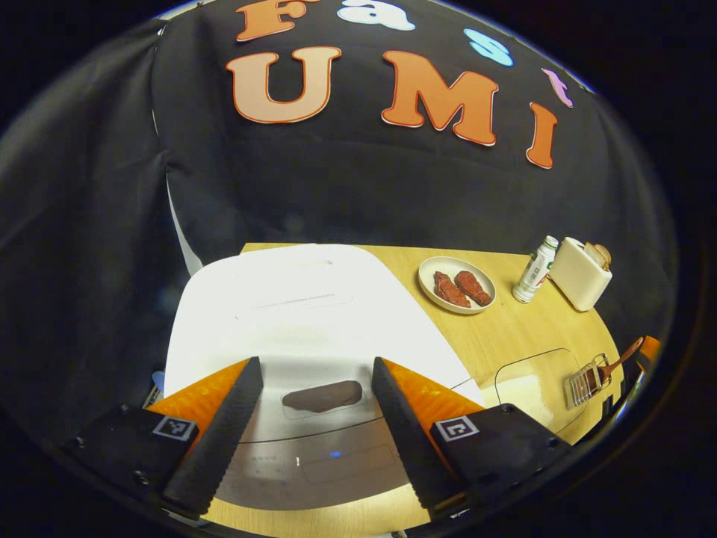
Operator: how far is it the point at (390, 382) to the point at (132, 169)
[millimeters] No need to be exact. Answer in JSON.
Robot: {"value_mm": 779}
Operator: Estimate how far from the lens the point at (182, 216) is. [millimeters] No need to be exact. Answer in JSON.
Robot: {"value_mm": 636}
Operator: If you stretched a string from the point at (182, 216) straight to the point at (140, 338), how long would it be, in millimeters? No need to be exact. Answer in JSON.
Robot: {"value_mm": 496}
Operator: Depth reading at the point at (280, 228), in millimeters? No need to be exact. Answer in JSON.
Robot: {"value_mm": 704}
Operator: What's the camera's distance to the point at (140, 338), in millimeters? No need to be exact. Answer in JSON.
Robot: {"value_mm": 481}
